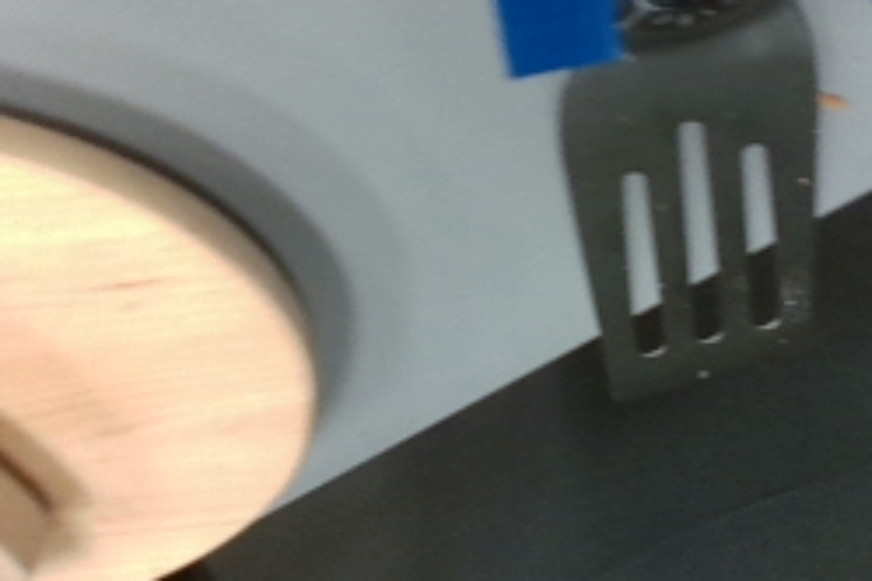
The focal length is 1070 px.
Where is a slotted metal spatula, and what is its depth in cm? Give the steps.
Pixel: (730, 71)
Edge pixels: (576, 215), (813, 167)
Size in pixels = √((813 - 576)² + (215 - 167)²) = 242 px
Real size ≈ 4.1 cm
Depth = focal length · real size / size in pixels = 1070 · 4.1 / 242 = 18.1 cm
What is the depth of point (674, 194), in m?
0.18
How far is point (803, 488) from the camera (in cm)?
33.8
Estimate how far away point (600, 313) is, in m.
0.20
